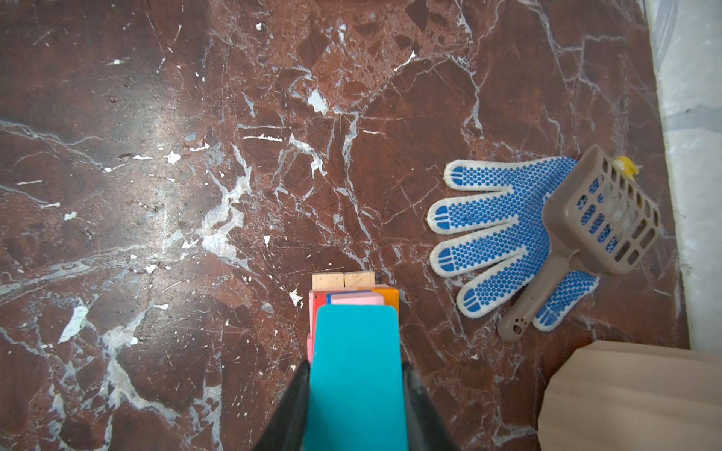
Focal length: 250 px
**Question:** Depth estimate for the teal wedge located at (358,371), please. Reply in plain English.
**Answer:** It's roughly 8.4 centimeters from the lens.

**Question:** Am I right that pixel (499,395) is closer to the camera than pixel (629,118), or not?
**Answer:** Yes.

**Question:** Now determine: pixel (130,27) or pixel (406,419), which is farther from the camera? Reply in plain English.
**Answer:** Pixel (130,27) is further away.

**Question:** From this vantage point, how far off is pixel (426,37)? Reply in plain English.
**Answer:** 24.2 centimeters or so.

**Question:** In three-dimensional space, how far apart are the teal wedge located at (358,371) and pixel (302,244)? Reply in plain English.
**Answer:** My estimate is 13.9 centimeters.

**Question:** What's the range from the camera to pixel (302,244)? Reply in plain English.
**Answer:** Close to 21.3 centimeters.

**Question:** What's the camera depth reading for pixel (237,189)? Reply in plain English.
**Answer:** That's 20.8 centimeters.

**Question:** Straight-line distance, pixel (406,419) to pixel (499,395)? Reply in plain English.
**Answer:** approx 21.1 centimeters

